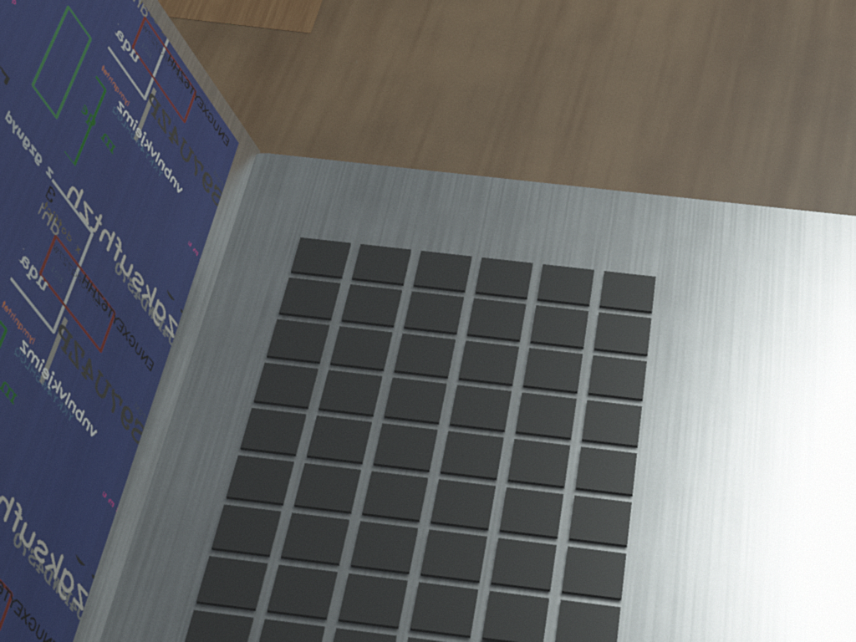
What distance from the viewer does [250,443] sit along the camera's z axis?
2.096ft

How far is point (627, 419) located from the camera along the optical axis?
649 millimetres

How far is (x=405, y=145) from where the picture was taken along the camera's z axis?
2.494 ft

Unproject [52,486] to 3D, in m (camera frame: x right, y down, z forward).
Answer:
(-0.097, 0.043, 0.585)

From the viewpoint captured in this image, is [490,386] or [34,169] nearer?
[34,169]

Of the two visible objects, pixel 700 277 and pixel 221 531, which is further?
pixel 700 277

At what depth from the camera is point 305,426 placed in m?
0.646

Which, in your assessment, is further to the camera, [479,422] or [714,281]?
[714,281]

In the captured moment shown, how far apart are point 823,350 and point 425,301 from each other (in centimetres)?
12.0

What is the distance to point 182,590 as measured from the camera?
1.969 feet

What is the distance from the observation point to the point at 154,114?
26.86 inches

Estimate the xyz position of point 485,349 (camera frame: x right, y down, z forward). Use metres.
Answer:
(0.017, 0.009, 0.669)

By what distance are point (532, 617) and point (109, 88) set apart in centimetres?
20.2

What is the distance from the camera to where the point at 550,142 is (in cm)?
76.3

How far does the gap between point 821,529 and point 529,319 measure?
0.114 m

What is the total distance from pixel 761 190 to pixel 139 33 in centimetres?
21.1

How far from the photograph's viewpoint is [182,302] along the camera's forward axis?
0.669 meters

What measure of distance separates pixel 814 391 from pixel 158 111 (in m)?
0.213

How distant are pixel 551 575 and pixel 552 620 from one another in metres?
0.015

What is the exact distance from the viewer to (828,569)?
610 mm

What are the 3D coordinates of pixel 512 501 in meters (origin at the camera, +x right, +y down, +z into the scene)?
(0.023, 0.050, 0.624)
